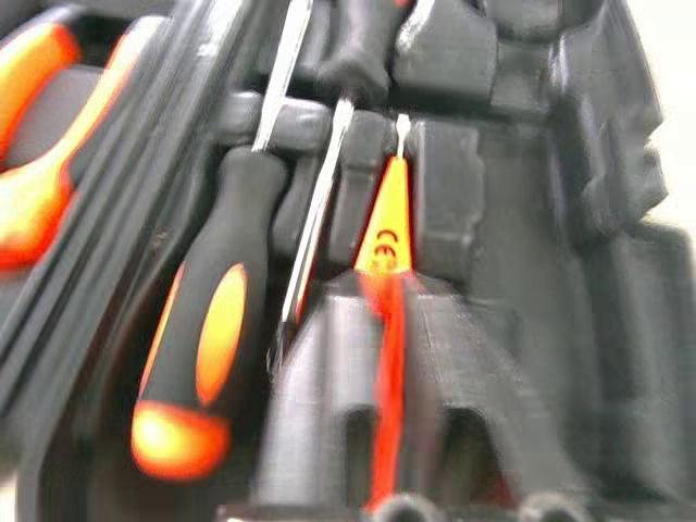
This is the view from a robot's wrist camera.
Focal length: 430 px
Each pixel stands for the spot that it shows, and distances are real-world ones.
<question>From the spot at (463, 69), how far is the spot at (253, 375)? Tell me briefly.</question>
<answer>It comes to 5 in.</answer>
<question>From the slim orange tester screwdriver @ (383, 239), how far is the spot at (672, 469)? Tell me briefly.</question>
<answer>It comes to 3 in.</answer>
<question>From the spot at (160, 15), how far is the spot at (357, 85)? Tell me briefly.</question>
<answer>It comes to 3 in.</answer>
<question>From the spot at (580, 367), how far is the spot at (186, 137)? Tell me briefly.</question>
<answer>It comes to 5 in.</answer>
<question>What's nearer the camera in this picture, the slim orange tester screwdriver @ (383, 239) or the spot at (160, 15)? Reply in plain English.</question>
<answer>The slim orange tester screwdriver @ (383, 239), by the look of it.</answer>
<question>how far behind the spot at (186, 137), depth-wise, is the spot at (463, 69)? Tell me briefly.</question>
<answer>Roughly 1 in farther from the camera.</answer>
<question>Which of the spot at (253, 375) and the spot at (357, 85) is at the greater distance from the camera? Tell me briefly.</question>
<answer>Probably the spot at (357, 85).</answer>
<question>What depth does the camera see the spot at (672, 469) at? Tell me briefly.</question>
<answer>The spot at (672, 469) sits about 4 in away.</answer>
